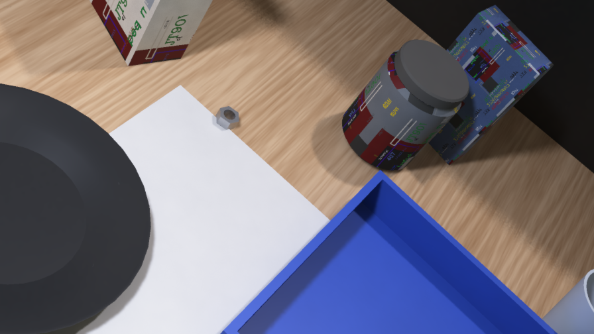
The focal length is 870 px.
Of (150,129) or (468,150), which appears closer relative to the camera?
(150,129)

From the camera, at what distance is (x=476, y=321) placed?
83.2 cm

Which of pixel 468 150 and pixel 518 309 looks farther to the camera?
pixel 468 150

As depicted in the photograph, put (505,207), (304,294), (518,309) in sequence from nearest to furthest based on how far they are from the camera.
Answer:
(304,294) < (518,309) < (505,207)

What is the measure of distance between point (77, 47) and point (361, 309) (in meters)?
0.36

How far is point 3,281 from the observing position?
0.63 m

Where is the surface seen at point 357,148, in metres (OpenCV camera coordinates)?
(0.062, -0.019, 0.889)

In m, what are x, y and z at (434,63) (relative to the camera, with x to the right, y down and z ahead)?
(0.135, -0.102, 0.852)

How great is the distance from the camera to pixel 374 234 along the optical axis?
2.747 ft

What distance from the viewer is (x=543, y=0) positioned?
3.294 ft

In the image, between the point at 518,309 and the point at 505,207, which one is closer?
the point at 518,309

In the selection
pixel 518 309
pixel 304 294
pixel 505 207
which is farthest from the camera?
pixel 505 207

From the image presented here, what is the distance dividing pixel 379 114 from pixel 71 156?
30.4 centimetres

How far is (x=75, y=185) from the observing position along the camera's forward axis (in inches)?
27.96

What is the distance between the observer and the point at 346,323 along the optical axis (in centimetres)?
75.7

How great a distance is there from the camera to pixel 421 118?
2.752ft

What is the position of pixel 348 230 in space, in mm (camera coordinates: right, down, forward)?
(49, 61, 824)

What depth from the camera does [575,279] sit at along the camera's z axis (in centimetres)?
94.6

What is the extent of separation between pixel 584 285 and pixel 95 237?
0.45 m

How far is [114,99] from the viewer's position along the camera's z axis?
31.15 inches

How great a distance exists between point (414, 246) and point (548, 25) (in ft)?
1.14

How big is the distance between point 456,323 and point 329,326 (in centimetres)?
14.2

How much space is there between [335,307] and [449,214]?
21.0 centimetres
